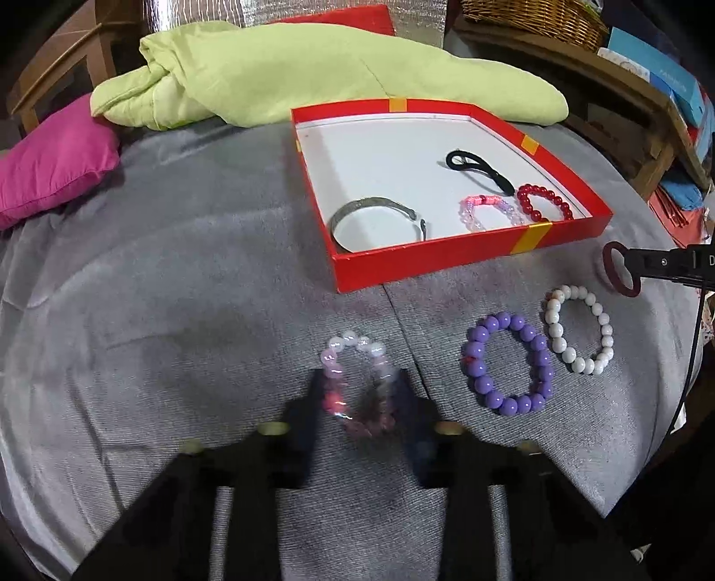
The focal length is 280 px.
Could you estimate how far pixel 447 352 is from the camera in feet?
0.444

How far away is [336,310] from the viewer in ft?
0.493

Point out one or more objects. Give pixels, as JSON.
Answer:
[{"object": "silver bangle", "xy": [375, 207]}, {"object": "pink bead bracelet", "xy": [489, 209]}, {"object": "lime green blanket", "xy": [312, 67]}, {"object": "wicker basket", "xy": [536, 17]}, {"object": "magenta cushion", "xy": [48, 156]}, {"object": "dark red ring", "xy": [612, 271]}]

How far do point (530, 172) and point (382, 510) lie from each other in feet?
1.082

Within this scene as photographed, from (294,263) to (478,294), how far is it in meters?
0.117

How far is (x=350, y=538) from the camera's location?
9.0 cm

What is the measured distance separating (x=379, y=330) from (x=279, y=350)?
5.3cm

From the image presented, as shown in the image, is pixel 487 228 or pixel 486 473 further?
pixel 487 228

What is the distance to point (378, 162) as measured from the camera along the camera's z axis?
0.228m

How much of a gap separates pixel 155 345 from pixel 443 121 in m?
0.409

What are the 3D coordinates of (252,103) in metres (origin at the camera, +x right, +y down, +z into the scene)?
(-0.144, -0.282, 0.281)

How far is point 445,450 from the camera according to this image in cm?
7.2

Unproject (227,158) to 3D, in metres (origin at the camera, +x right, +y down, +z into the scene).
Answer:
(-0.154, -0.175, 0.264)

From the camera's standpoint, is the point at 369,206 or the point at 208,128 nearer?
the point at 369,206

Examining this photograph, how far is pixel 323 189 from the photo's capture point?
205 mm

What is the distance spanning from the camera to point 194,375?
0.418ft

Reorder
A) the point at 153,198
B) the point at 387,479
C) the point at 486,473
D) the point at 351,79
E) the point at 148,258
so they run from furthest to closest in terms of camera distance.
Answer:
the point at 351,79, the point at 153,198, the point at 148,258, the point at 387,479, the point at 486,473

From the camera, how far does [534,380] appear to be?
0.408ft
